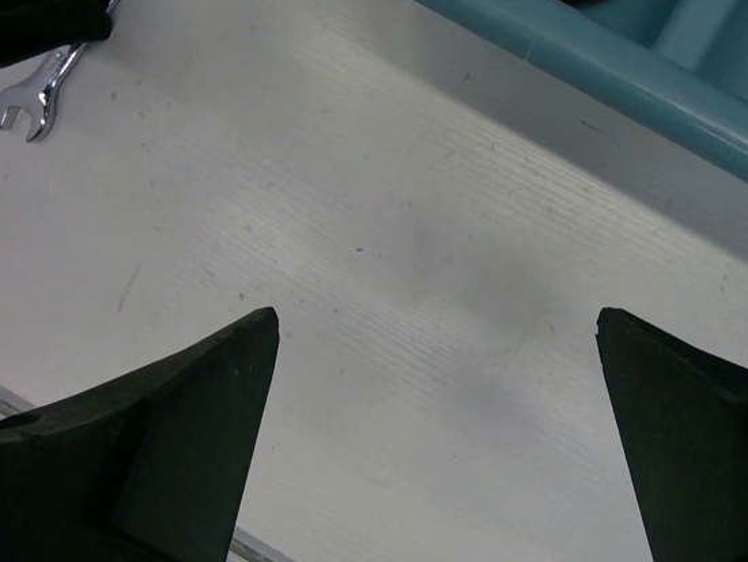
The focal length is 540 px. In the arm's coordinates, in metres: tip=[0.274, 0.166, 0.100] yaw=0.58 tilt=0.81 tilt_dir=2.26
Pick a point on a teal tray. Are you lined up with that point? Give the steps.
Teal tray: at (690, 51)
Where the gripper would land if lowered straight down: (463, 278)
Offset right in the picture ≈ 0.087 m
Offset up in the picture ≈ 0.090 m
Picture right, in the arm's axes = (cos(yaw), sin(yaw)) = (cos(0.58), sin(0.58)) = (0.836, 0.548)
Picture up, in the arm's axes = (-sin(yaw), cos(yaw)) = (-0.548, 0.836)
Move = offset right * picture right + offset up * picture up = 0.087 * (0.836, 0.548) + 0.090 * (-0.548, 0.836) = (0.023, 0.123) m
New position = tip + move = (0.274, 0.166) + (0.023, 0.123) = (0.297, 0.289) m
Distance to move = sqrt(0.023^2 + 0.123^2) = 0.125 m
Lined up (within 0.02 m)? 0.125 >= 0.02, so no
